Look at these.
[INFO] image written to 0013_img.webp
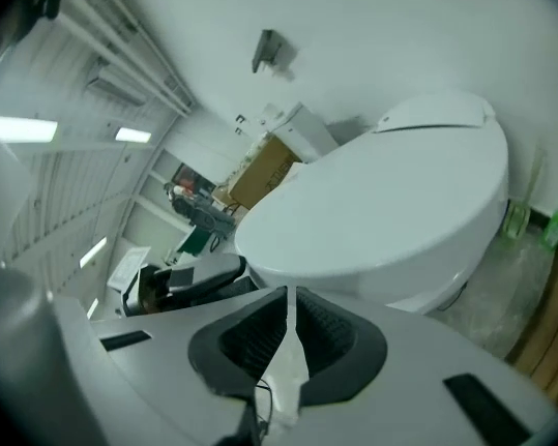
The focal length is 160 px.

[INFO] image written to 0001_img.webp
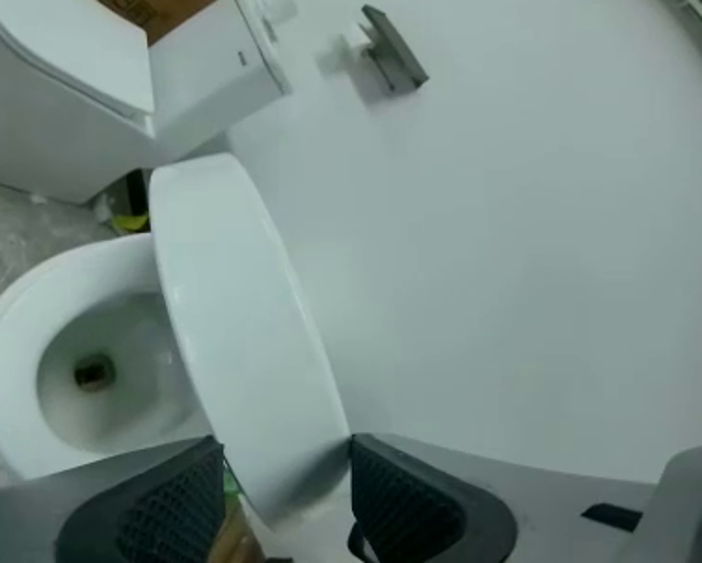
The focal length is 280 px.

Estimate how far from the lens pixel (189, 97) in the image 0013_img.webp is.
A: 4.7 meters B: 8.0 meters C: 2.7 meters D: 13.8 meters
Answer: C
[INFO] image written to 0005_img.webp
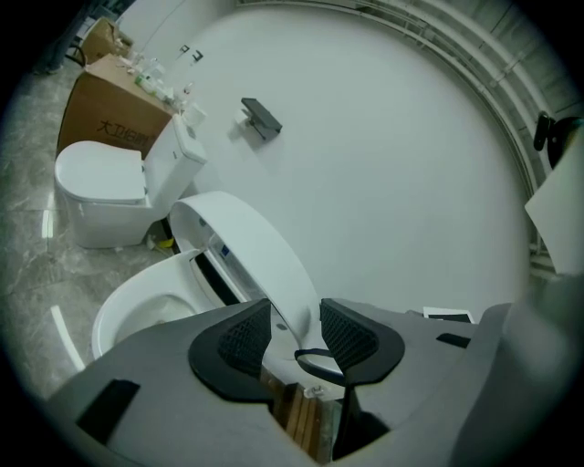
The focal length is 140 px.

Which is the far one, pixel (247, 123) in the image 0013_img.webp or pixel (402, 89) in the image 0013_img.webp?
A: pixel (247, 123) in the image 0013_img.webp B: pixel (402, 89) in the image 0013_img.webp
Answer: A
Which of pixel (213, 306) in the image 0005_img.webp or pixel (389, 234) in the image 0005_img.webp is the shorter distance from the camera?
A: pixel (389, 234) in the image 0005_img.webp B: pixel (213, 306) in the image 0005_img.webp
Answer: B
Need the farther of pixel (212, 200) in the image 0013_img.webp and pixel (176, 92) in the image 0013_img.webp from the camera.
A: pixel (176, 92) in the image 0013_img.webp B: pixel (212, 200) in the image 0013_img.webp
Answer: B
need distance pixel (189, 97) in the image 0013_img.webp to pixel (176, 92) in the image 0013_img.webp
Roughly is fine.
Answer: 0.5 meters.
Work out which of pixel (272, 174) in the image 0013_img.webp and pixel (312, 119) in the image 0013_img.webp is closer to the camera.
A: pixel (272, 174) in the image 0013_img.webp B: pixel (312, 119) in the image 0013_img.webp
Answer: B
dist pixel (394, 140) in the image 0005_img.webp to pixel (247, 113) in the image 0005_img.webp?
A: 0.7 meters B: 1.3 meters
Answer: A
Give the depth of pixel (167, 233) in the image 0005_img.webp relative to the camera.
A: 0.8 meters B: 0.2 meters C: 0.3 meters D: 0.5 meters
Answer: A
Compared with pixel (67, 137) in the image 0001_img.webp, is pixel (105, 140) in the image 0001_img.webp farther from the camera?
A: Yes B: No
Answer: A
